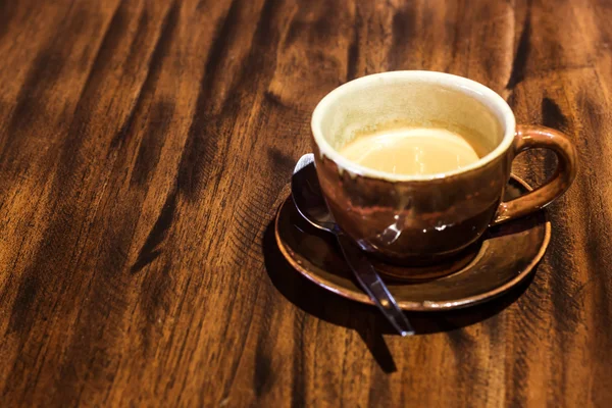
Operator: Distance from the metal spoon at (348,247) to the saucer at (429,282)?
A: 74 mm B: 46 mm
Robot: B
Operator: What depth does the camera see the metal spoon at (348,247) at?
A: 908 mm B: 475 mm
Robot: B
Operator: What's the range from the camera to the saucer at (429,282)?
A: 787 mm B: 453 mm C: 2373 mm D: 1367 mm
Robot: B
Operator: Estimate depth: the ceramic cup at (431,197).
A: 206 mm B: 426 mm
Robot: B
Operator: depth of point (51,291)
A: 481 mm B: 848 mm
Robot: A
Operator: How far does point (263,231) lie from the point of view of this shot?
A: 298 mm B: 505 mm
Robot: B
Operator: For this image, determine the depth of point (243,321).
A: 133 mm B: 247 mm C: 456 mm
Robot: C
